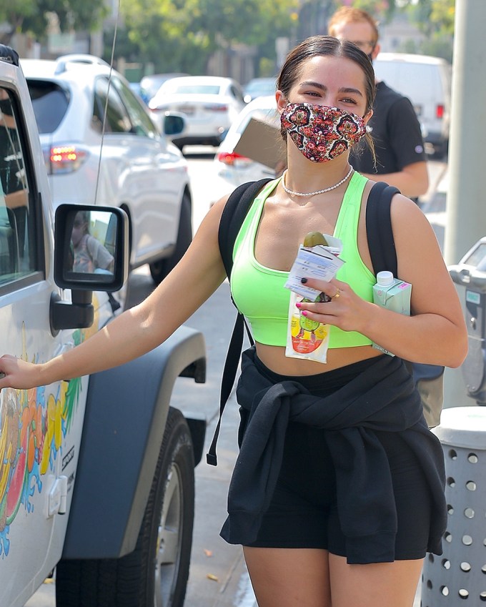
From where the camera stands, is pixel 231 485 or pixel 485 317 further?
pixel 485 317

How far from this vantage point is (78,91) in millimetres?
15320

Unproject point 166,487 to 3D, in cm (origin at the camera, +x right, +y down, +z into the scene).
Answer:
(-24, 59, 645)

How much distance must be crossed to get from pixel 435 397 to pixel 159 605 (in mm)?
1140

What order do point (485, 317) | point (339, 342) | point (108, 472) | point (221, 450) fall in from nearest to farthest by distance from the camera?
point (339, 342) < point (108, 472) < point (485, 317) < point (221, 450)

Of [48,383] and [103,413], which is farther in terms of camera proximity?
[103,413]

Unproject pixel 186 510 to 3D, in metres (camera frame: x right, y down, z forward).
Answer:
(-0.20, 0.73, 7.19)

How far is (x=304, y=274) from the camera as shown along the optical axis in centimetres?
405

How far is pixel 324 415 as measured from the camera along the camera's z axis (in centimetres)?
448

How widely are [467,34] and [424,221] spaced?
4.80 m

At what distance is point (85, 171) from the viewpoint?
49.3 ft

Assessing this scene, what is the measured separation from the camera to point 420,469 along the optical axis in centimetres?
463

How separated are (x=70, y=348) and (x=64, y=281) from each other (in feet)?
2.42

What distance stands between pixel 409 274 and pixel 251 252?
0.46m

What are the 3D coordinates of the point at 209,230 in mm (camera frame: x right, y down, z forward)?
(-82, -179, 4973)

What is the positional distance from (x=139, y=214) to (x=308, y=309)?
12.8 metres

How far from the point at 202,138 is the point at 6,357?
45308 mm

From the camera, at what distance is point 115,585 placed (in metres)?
6.05

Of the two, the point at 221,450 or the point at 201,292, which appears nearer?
the point at 201,292

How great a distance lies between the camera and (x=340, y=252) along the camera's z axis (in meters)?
4.14

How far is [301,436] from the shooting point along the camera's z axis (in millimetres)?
4660

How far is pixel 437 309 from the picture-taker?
14.6 feet

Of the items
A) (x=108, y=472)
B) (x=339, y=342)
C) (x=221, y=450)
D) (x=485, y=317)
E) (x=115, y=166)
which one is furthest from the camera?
(x=115, y=166)
